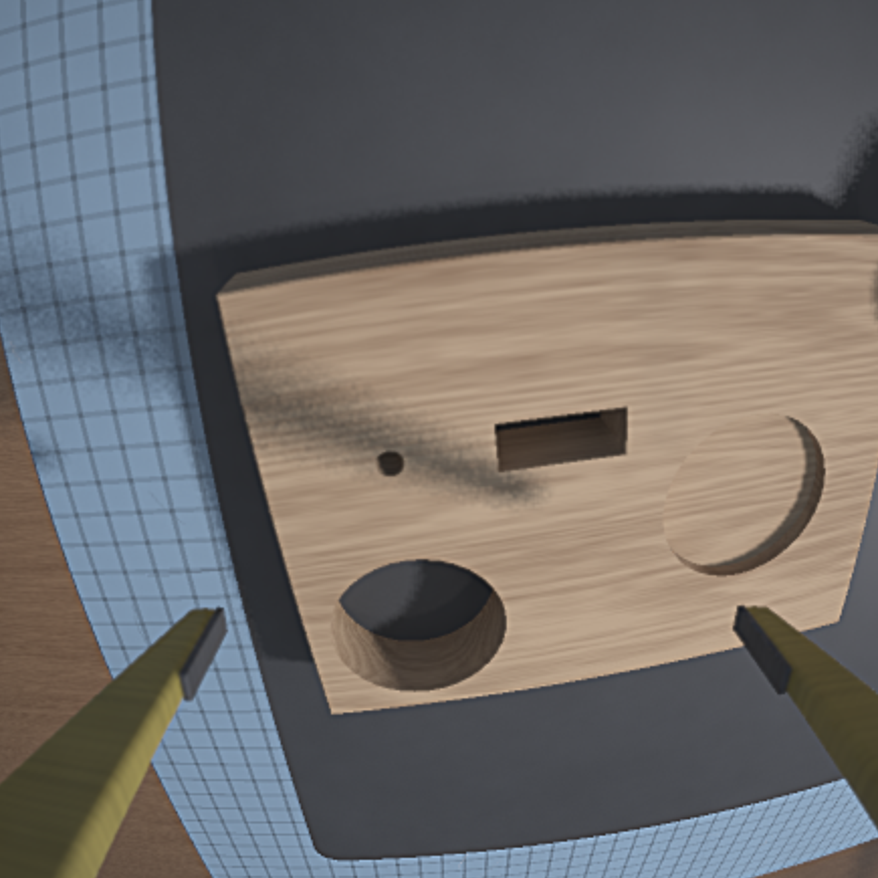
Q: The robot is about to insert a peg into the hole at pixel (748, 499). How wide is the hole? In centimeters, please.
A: 5
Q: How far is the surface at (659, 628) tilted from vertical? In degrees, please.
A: 90
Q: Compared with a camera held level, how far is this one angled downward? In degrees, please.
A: 64
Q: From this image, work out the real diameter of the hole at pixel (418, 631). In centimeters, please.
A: 5
